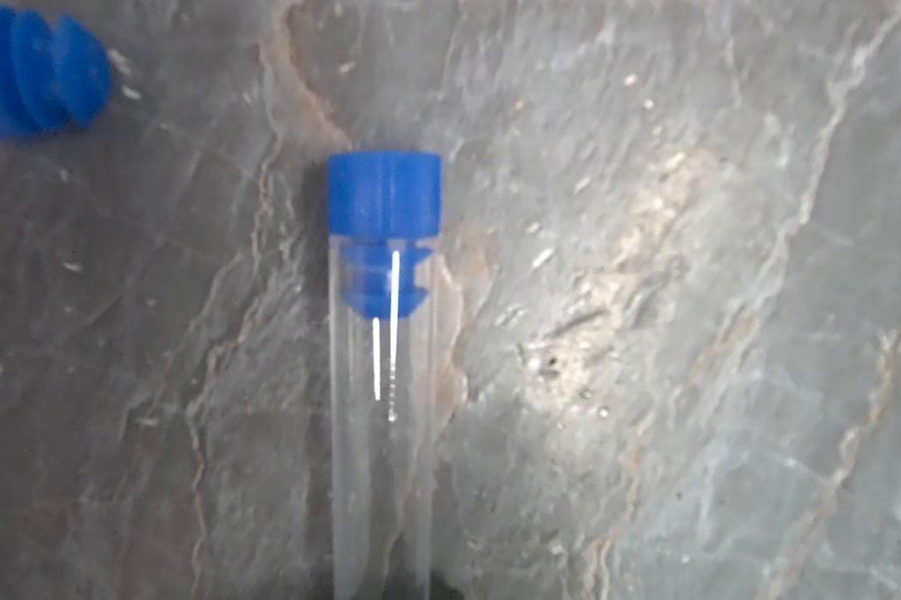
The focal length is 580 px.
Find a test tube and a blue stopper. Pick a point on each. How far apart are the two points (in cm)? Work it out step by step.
Test tube: pixel (384, 184), depth ≈ 7.7 cm
Blue stopper: pixel (8, 75), depth ≈ 7.3 cm
Offset across the image ≈ 4.9 cm
Depth offset = 7.7 - 7.3 = 0.4 cm
Total distance = sqrt(offset across the image^2 + depth offset^2) = sqrt(4.9^2 + 0.4^2) = 4.9 cm
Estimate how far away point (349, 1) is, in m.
0.08
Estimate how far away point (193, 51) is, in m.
0.08
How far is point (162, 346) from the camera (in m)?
0.09
